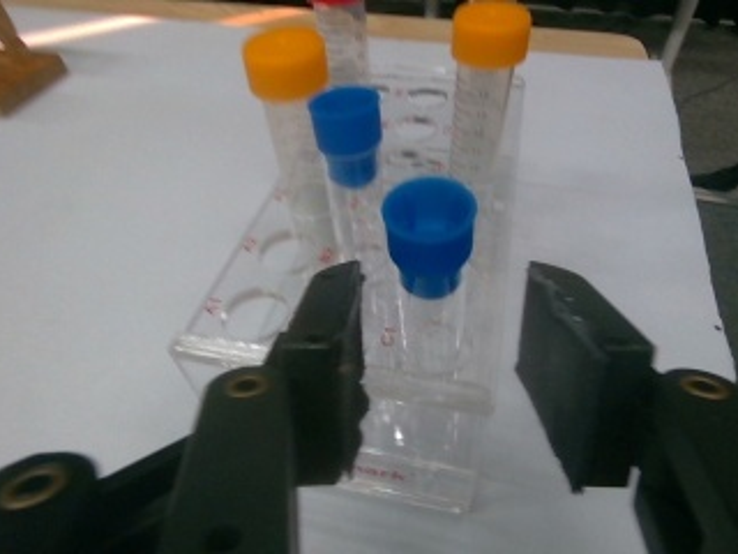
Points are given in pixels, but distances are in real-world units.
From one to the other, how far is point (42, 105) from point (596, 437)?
41.8 cm

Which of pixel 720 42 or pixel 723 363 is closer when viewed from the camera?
pixel 723 363

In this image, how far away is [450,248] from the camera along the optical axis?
73 millimetres

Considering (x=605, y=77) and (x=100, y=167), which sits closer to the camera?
(x=100, y=167)

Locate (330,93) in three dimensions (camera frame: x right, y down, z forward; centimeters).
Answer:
(-0.9, -4.2, 11.4)

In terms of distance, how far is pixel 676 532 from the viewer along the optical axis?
2.46 inches

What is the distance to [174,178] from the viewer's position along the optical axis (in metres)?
0.295

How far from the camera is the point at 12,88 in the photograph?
353 millimetres

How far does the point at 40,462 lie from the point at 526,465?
0.151 meters

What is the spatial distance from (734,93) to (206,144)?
5.793 ft

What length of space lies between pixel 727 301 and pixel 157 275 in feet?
3.626

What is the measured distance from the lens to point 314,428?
75 mm

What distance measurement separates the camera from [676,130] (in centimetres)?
30.0

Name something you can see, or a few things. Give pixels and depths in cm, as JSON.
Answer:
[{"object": "rack", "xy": [413, 469], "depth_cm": 14.6}]

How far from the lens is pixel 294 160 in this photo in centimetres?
14.5

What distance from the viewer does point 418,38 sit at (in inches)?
17.83

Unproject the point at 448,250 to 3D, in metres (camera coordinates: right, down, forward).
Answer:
(0.012, -0.004, 0.073)

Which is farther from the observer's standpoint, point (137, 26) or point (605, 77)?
point (137, 26)
